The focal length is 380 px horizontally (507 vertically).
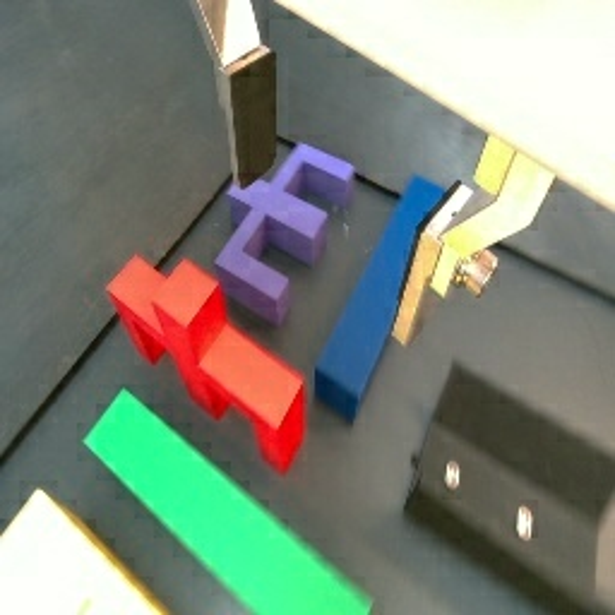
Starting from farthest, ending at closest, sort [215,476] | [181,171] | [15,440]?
[181,171] → [15,440] → [215,476]

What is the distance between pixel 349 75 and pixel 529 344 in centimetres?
27.7

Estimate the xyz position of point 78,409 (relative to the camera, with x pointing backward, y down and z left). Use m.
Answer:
(-0.306, 0.061, 0.182)

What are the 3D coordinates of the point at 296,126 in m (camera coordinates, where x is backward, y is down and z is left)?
(-0.455, -0.168, 0.004)

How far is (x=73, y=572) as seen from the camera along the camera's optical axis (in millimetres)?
203

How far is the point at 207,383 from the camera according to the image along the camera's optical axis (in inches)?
10.14

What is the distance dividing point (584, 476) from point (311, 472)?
0.19 metres

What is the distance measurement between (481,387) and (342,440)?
4.20 inches

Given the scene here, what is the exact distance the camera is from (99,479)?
0.917 ft

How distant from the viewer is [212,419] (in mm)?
301

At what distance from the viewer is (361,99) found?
0.41 meters

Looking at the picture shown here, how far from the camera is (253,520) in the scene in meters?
0.23

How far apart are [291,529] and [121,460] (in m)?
0.12

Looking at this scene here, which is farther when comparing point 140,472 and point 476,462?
point 476,462

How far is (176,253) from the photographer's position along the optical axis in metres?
0.38

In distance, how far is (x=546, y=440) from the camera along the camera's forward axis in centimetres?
25.9

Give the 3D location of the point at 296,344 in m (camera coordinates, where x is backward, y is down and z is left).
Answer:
(-0.332, 0.023, 0.003)

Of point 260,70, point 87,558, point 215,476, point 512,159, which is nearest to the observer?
point 512,159

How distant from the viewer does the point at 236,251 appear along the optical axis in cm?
34.3

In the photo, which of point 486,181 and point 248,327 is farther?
point 248,327

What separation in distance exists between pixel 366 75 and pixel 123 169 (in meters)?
0.26

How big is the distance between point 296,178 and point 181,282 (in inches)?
7.89

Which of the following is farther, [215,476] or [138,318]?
[138,318]
